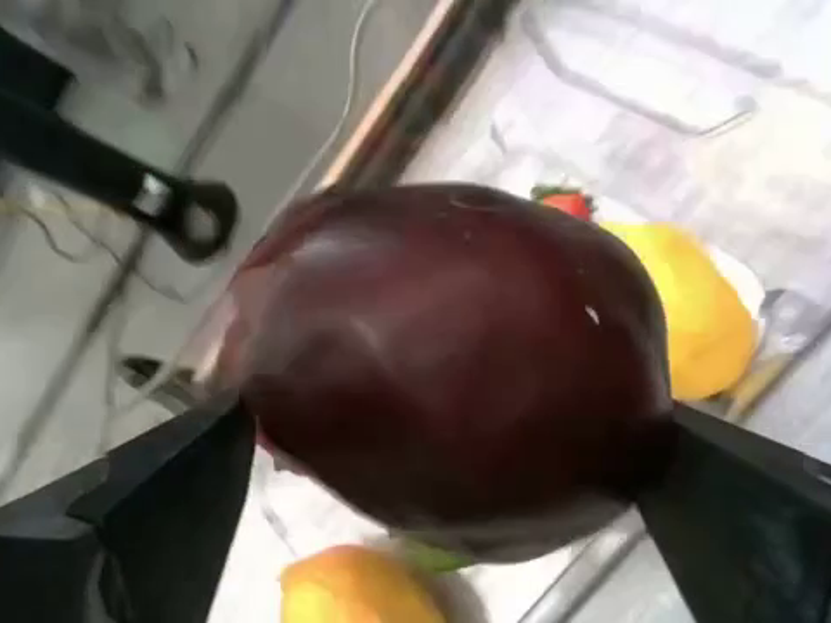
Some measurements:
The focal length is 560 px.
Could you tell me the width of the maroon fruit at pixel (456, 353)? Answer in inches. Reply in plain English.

It's about 3.1 in across.

